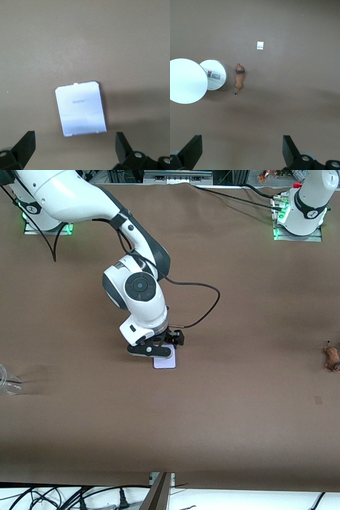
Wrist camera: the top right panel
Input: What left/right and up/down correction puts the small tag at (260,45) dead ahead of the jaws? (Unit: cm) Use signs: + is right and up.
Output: +4.3, +18.8
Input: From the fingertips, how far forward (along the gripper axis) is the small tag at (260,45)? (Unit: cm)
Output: 39.0
